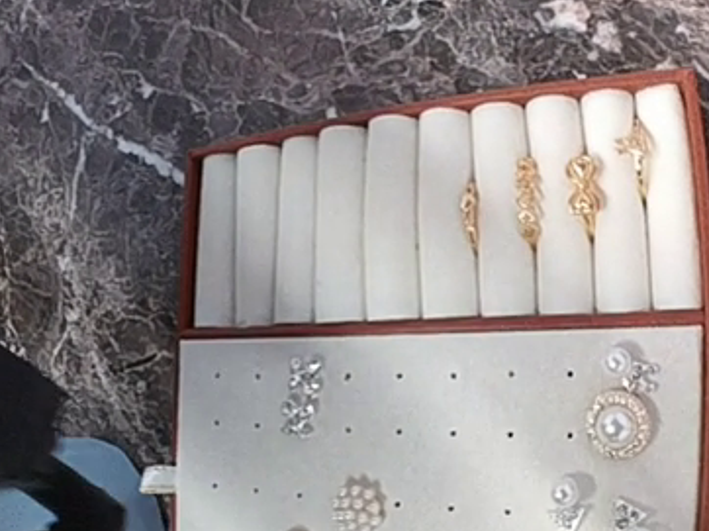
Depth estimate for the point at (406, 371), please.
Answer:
17 cm.
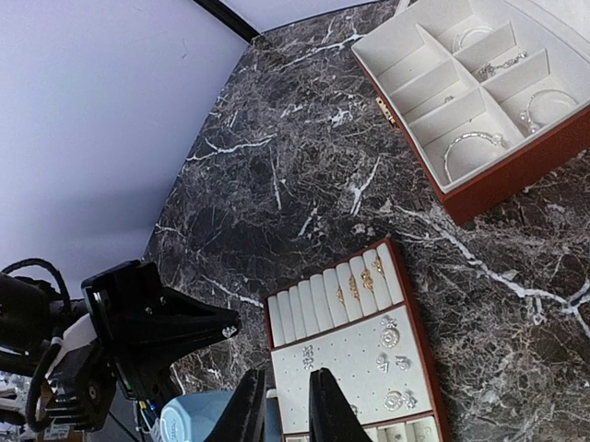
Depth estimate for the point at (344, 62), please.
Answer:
42 cm.
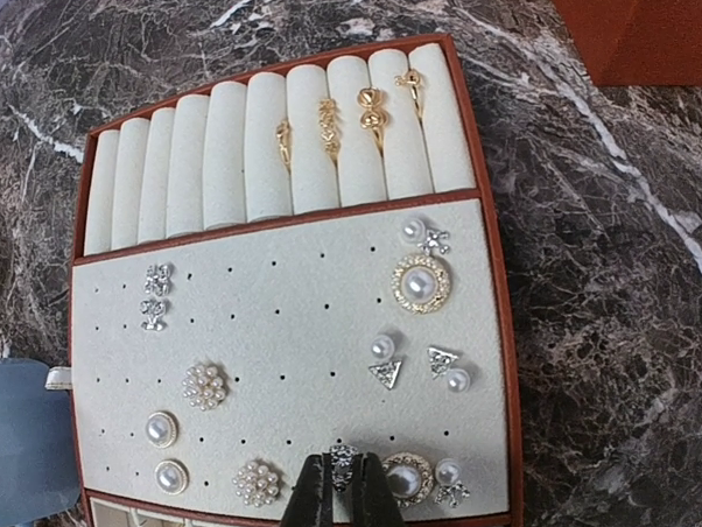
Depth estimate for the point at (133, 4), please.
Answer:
20 cm.
